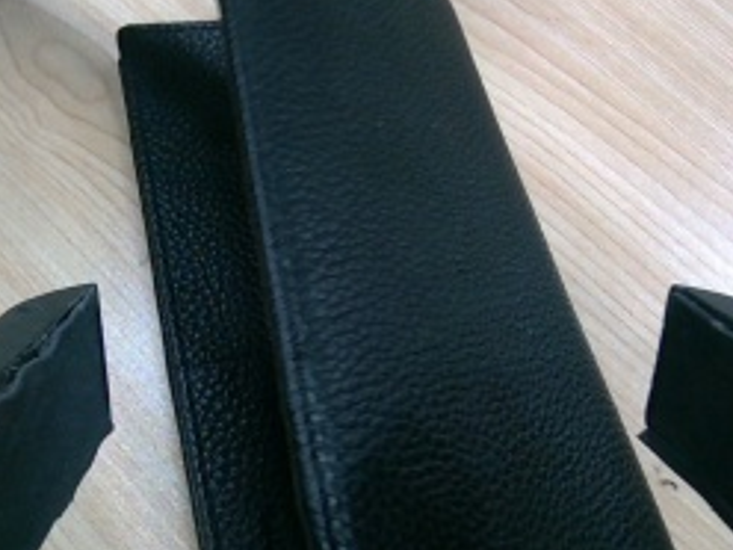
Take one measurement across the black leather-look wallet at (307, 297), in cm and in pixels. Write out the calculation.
Actual size ≈ 8.4 cm
Opposite edges: (163, 324), (547, 253)
Size in pixels = √((547 − 163)² + (324 − 253)²) = 391 px
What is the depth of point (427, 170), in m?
0.14
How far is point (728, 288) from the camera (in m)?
0.19
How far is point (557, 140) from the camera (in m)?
0.20
